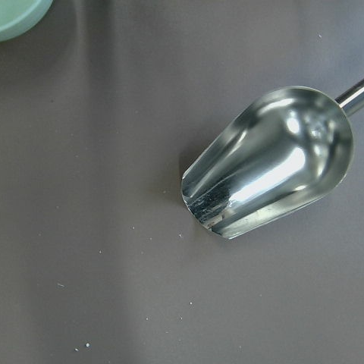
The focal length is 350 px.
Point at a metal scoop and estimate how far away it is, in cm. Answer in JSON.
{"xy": [270, 162], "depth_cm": 29.8}
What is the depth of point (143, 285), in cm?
32.3
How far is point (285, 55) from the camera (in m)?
0.32
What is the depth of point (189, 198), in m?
0.31
